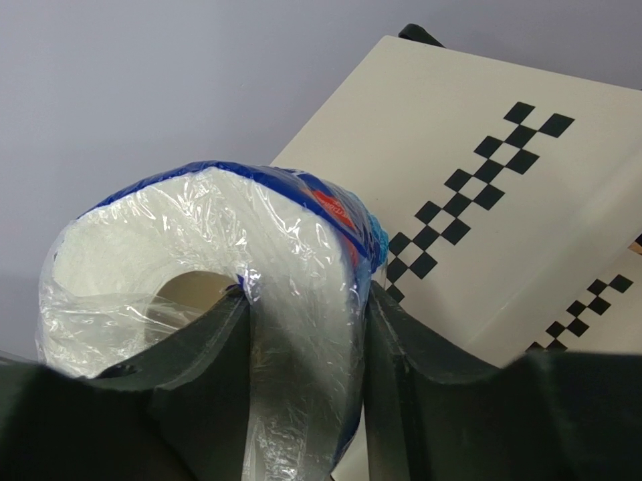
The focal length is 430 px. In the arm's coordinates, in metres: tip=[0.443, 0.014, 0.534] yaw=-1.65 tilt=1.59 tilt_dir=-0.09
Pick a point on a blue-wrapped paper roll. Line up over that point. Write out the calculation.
Blue-wrapped paper roll: at (185, 230)
Where the gripper would land: (304, 288)
Gap right in the image ≈ -0.010 m
Gap up in the image ≈ 0.000 m
Image right, in the arm's axes = (cos(yaw), sin(yaw)) = (cos(-1.65), sin(-1.65)) = (-0.079, -0.997)
Image up, in the arm's axes = (-sin(yaw), cos(yaw)) = (0.997, -0.079)
Move = gap right × image right + gap up × image up = -0.010 × (-0.079, -0.997) + 0.000 × (0.997, -0.079) = (0.001, 0.010) m
Target = tip + move = (0.443, 0.014) + (0.001, 0.010) = (0.444, 0.024) m
Distance to move = √(0.001² + 0.010²) = 0.010 m
Lined up already (within 0.02 m)? 0.010 < 0.02, so yes
